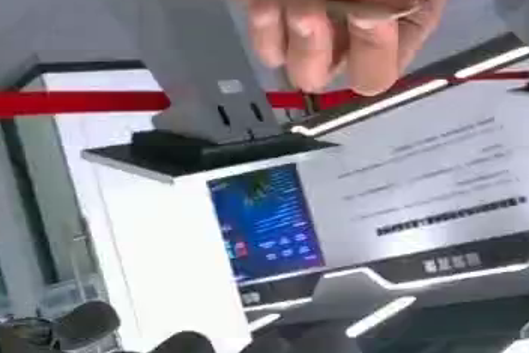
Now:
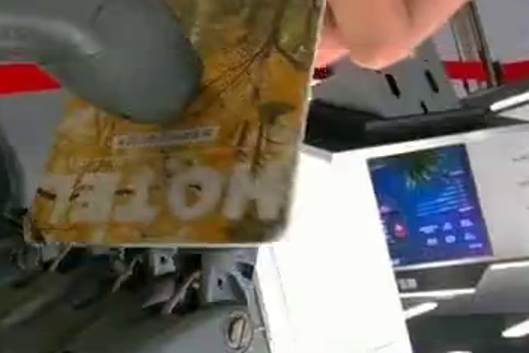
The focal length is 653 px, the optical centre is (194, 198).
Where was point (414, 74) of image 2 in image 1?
[241, 105]
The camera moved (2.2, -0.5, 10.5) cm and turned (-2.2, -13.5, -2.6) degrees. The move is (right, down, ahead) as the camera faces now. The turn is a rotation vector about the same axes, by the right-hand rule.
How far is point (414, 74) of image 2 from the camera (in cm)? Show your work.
Match in image 1: (241, 105)
Lens distortion: small
Without the rotation = (241, 105) rotated by (2.2, 13.5, 2.6) degrees = (407, 80)
Parallax in x = 407 - 414 = -7 px, too small to triangulate
Depth by eye ≈ 129.1 cm
